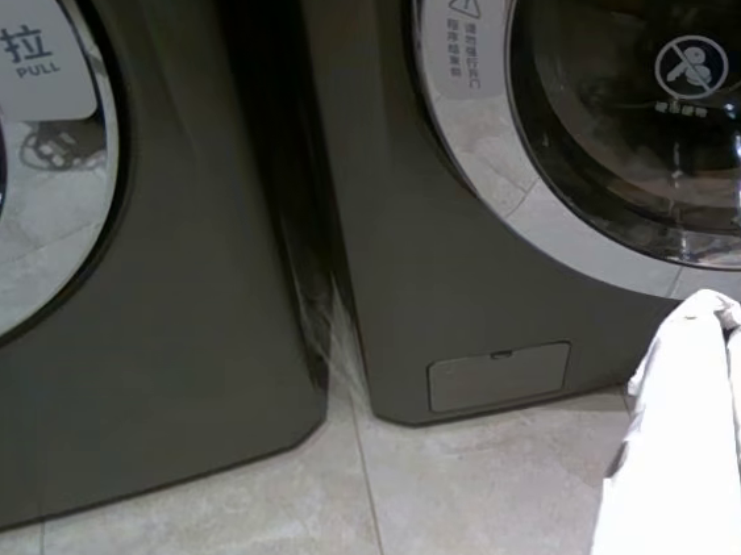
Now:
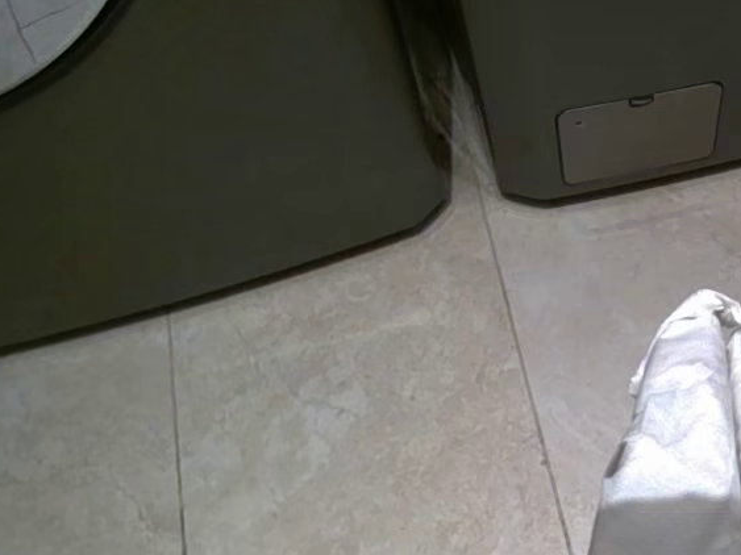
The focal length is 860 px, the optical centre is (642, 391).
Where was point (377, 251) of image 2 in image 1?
[254, 465]
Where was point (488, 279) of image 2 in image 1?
[358, 493]
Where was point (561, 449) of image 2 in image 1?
out of view
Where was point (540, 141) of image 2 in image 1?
[412, 382]
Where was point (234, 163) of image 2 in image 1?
[134, 408]
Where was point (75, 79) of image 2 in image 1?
[2, 356]
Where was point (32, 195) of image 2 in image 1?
out of view
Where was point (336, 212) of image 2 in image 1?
[220, 438]
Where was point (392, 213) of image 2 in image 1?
[272, 436]
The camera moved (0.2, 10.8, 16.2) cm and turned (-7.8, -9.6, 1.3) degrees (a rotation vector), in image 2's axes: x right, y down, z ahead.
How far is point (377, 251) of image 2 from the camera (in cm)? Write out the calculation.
Same point in image 1: (254, 465)
Lens distortion: small
Corrected for the turn = (254, 465) rotated by (7.8, 9.6, -1.3) degrees = (418, 353)
Parallax in y = 353 - 251 = 102 px
Pixels from centre = 353 - 391 = -38 px
Depth = (focal length × move down - pixels from centre × move ahead) / parallax = (860 × 10.8 - (-38) × 16.2) / 102 = (9288 - (-615.6)) / 102 = 9903.6 / 102 = 97.1 cm
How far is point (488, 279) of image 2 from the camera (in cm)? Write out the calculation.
Same point in image 1: (358, 493)
Lens distortion: small
Corrected for the turn = (358, 493) rotated by (7.8, 9.6, -1.3) degrees = (513, 378)
Parallax in y = 378 - 279 = 99 px
Pixels from centre = 378 - 391 = -13 px
Depth = (focal length × move down - pixels from centre × move ahead) / parallax = (860 × 10.8 - (-13) × 16.2) / 99 = (9288 - (-210.6)) / 99 = 9498.6 / 99 = 95.9 cm
